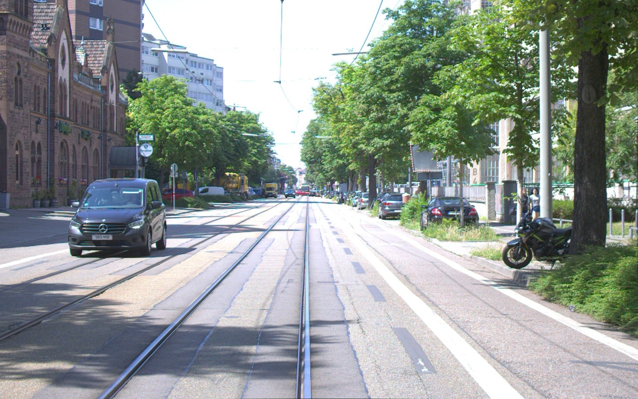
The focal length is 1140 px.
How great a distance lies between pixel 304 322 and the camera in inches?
529

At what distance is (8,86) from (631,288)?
1852 inches

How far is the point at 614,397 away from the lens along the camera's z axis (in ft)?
28.9

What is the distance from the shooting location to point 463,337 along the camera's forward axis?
1224cm

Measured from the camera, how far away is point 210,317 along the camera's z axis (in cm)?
1382

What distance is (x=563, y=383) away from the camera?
365 inches

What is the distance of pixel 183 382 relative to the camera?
30.0 feet

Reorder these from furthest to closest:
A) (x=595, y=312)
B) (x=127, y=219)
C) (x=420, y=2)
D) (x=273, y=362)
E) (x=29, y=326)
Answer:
(x=420, y=2) > (x=127, y=219) > (x=595, y=312) > (x=29, y=326) > (x=273, y=362)

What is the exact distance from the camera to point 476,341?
39.0 feet

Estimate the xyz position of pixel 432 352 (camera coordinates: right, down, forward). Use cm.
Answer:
(111, 150, 1093)

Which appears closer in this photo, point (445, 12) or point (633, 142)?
point (633, 142)

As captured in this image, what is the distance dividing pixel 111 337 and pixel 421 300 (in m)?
5.99

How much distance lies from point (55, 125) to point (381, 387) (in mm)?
59007

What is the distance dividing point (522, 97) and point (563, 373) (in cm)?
1697

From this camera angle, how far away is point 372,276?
20.8 meters

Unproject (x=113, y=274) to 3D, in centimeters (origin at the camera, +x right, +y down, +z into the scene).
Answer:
(-369, 143, 2059)

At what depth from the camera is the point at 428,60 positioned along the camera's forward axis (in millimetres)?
46939

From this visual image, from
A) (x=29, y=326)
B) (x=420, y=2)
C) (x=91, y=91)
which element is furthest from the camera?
(x=91, y=91)

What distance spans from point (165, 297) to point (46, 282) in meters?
3.35

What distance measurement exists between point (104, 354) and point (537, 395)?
13.5 ft

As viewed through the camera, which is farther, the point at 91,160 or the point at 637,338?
the point at 91,160

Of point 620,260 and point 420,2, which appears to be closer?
point 620,260

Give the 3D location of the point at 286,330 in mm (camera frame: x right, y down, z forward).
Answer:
(-336, 1472, 12545)
